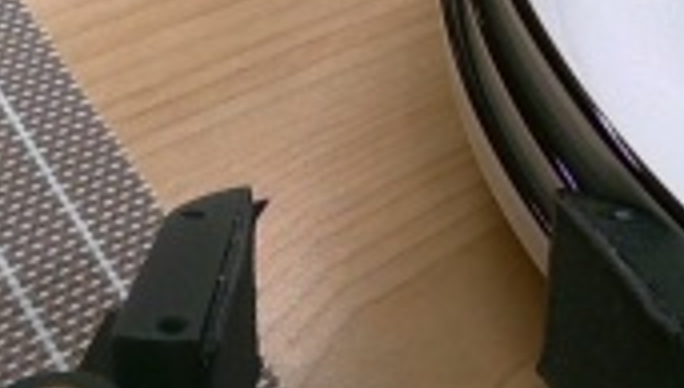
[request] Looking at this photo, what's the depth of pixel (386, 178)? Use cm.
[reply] 15.2 cm from the camera.
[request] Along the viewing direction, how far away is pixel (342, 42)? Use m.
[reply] 0.168 m, roughly.
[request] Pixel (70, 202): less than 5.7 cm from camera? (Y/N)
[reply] N
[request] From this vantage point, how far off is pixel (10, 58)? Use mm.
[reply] The camera is 148 mm from pixel (10, 58).
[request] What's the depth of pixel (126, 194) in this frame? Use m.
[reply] Depth: 0.138 m.
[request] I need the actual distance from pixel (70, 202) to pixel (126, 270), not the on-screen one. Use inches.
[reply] I get 0.6 in.
